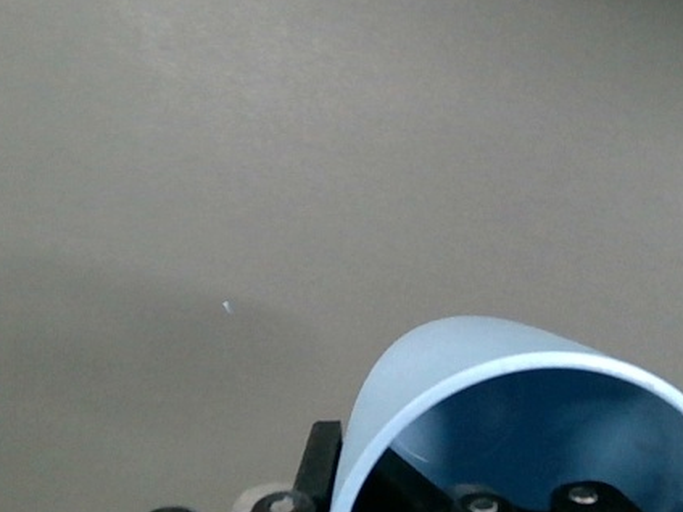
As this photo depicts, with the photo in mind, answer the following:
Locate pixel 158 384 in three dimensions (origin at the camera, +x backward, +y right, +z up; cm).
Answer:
(-42.7, -12.1, -8.5)

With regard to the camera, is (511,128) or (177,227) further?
(177,227)

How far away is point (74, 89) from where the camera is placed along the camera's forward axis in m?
0.424

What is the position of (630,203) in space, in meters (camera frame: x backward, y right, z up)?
(-0.379, 0.182, 0.033)

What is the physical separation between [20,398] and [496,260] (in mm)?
333

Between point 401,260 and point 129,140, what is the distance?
19.5 cm

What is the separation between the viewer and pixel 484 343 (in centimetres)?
18.9

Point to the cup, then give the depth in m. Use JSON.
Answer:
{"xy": [535, 478], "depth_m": 0.200}

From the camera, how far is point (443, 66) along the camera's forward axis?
39.0 centimetres

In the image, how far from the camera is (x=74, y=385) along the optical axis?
435mm

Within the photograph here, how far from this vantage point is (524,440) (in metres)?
0.208

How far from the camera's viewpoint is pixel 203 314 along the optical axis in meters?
0.421

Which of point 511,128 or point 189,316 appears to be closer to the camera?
point 511,128

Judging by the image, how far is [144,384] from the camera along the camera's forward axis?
428 millimetres

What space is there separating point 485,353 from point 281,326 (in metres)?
0.287

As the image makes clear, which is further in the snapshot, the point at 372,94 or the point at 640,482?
the point at 372,94

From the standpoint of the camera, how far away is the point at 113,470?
0.434 meters
